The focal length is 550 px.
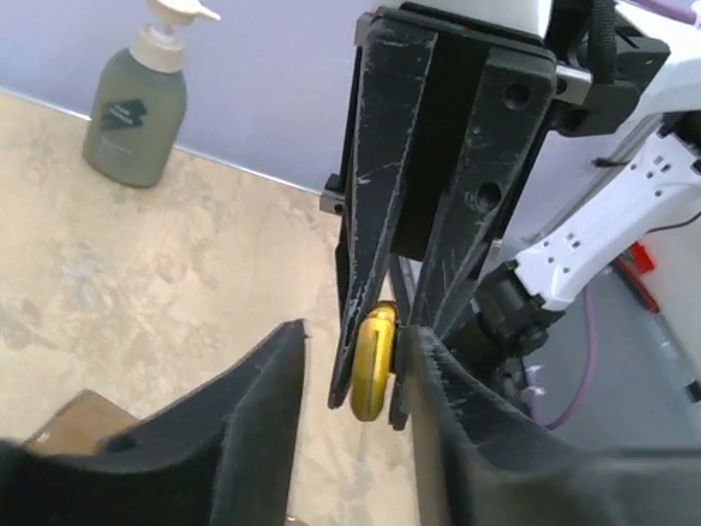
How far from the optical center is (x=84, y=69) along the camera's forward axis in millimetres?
656

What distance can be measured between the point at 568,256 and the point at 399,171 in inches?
16.08

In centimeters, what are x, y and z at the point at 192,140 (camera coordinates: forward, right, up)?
(73.8, -20.8, 16.2)

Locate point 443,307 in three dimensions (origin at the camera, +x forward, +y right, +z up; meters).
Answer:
(0.178, 0.030, -0.014)

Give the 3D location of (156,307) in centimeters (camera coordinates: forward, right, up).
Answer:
(52.1, -17.9, -4.1)

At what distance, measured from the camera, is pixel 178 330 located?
1.691 ft

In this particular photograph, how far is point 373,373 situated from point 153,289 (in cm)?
41.7

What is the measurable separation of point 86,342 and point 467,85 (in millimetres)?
404

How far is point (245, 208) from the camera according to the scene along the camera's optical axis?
67.2 cm

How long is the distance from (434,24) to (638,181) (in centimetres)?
39.5

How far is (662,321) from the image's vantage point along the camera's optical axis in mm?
997

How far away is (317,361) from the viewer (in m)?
0.569

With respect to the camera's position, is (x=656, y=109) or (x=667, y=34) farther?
(x=656, y=109)

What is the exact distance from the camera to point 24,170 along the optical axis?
55.3 cm

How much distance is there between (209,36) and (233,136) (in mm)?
138

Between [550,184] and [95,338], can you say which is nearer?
[95,338]

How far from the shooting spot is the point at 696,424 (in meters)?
0.815

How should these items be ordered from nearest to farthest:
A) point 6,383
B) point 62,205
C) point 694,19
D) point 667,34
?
point 667,34
point 694,19
point 6,383
point 62,205

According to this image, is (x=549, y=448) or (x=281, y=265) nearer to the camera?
(x=549, y=448)

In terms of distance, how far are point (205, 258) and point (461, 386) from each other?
521 millimetres

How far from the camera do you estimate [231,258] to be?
0.607m

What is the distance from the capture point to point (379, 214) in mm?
179

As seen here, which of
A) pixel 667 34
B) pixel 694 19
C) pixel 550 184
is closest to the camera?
pixel 667 34
